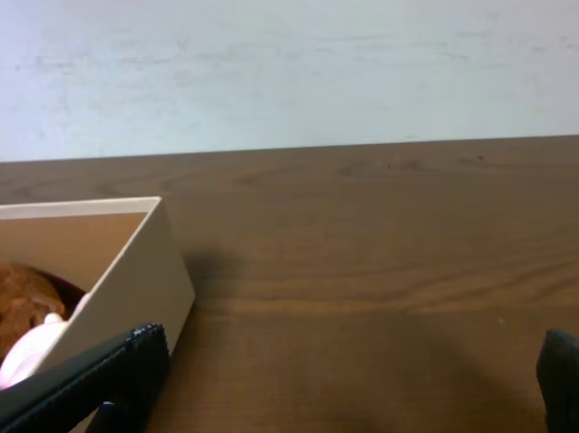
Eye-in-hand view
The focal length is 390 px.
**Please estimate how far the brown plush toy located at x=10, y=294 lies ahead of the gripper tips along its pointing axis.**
14.1 centimeters.

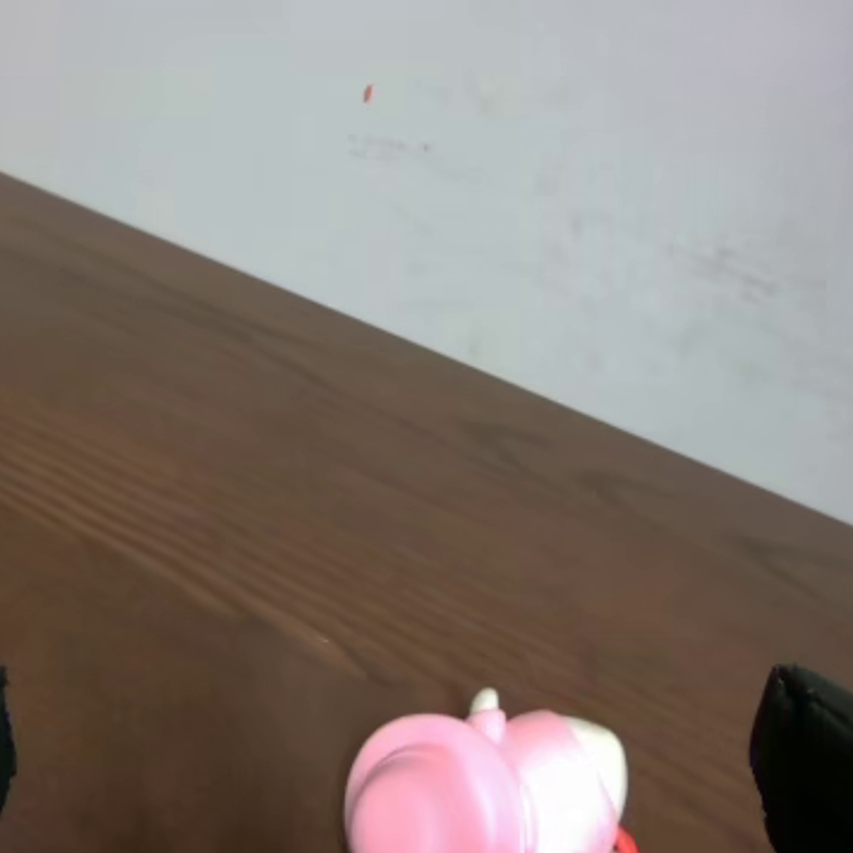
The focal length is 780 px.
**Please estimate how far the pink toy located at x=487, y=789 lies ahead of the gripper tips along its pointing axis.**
8.4 centimeters.

